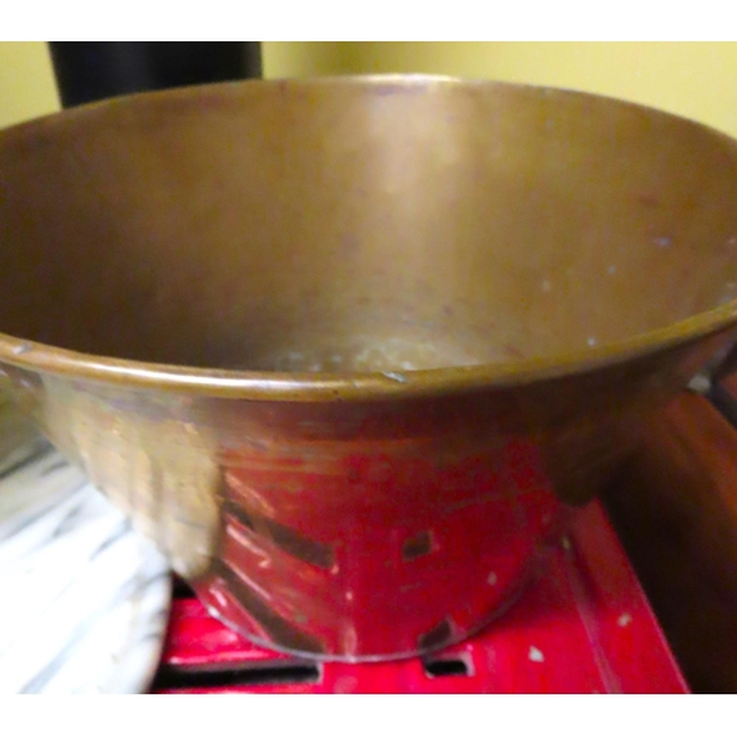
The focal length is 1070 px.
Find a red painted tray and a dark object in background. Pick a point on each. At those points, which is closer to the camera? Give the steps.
Red painted tray: pixel (506, 658), depth ≈ 43.0 cm
Dark object in background: pixel (146, 65), depth ≈ 52.6 cm
Compare the depths: 43.0 < 52.6
Closer: red painted tray
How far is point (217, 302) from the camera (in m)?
0.54
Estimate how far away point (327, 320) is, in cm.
56.3
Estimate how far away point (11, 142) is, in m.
0.43
